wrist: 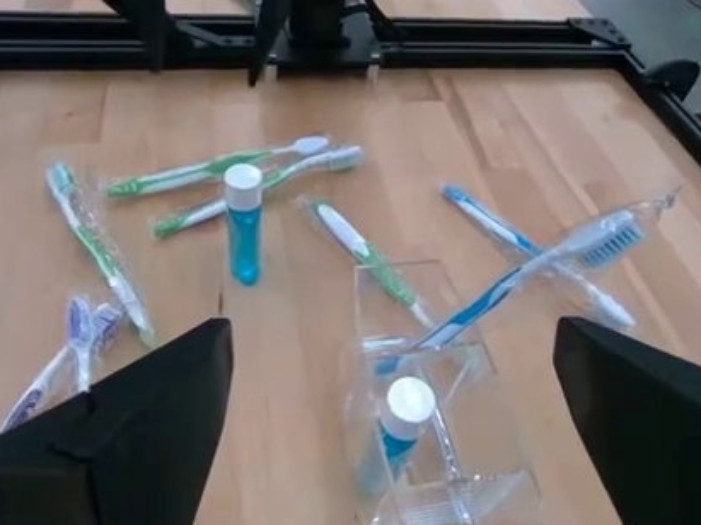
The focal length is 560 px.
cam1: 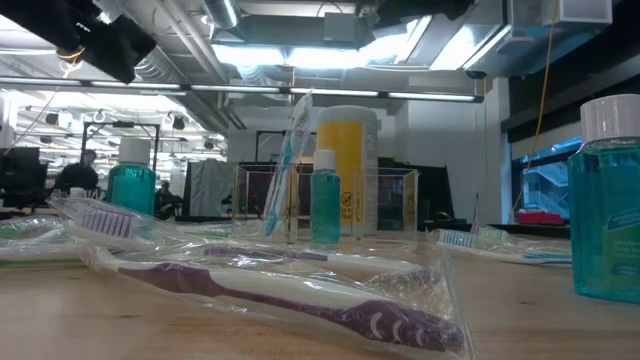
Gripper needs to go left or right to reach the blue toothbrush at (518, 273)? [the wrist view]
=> right
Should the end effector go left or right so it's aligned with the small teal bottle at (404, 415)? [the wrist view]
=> Right, I think.
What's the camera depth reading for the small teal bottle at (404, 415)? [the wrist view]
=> Roughly 25 cm from the viewpoint.
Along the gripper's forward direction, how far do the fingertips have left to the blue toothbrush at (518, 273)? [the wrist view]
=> 15 cm more.
